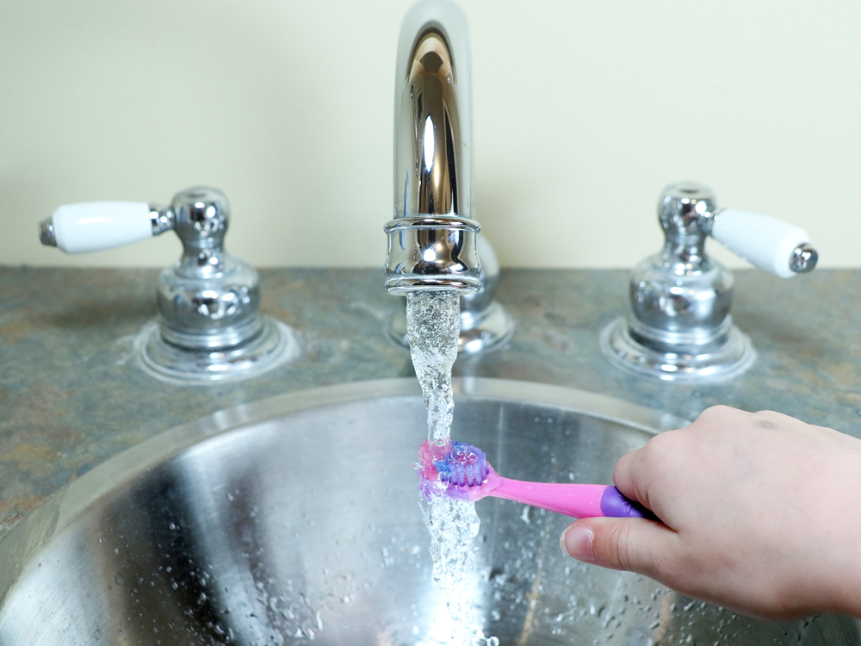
longest extent of the faucet base at (216, 361) (millimeters):
64
sensor-to-faucet base at (216, 361) distance (millimeters):
462
the white porcelain handle lever at (100, 225) span across (millimeters):
18
